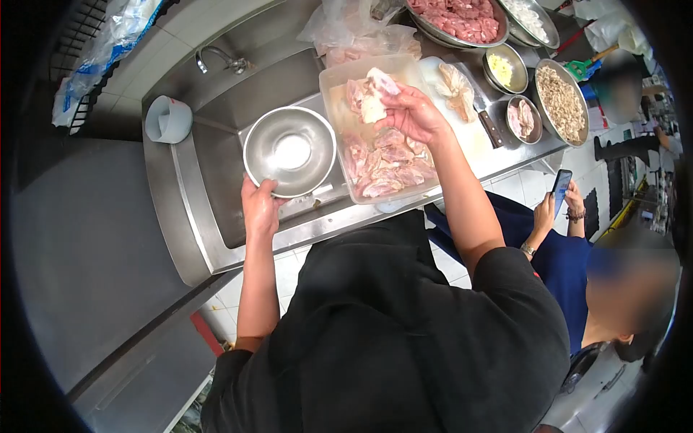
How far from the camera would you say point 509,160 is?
22.13 inches

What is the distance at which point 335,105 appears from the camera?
0.537m

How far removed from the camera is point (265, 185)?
1.219ft

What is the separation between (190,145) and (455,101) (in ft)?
2.820

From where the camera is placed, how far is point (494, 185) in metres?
1.351

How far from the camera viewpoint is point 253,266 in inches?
14.31

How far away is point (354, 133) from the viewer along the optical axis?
530 mm

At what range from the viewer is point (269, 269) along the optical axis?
391mm

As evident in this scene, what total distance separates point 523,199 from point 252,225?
70.17 inches

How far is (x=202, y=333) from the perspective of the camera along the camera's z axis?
151.1 centimetres

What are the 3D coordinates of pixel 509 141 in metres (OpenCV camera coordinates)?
(0.506, -0.213, 0.544)

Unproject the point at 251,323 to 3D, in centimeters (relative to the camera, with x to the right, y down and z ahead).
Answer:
(-18.7, 21.7, 35.2)

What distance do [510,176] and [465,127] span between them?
3.989 feet

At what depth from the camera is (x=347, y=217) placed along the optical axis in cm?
61.8

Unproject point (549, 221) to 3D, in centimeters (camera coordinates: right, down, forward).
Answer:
(52.8, 3.4, 40.8)

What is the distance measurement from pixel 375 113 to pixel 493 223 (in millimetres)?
288

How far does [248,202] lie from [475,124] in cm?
61.8
